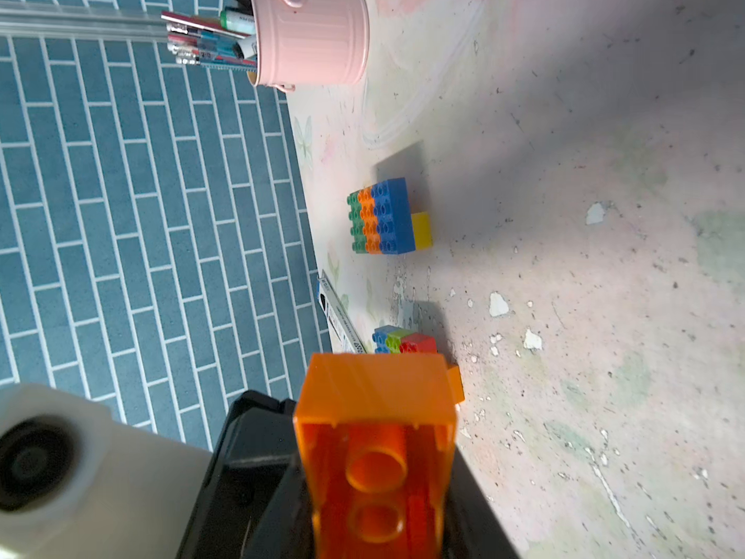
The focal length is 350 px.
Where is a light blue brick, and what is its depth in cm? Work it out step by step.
Pixel: (111, 293)
Endpoints: (108, 280), (122, 349)
Size in the image = sqrt((122 - 108)^2 + (349 - 280)^2) = 70 px
Real size: about 13.5 cm
Depth = focal length * real size / size in the image = 350 * 13.5 / 70 = 67.5 cm
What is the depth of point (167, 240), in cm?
73.8
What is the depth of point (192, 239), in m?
0.756
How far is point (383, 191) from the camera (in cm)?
31.4
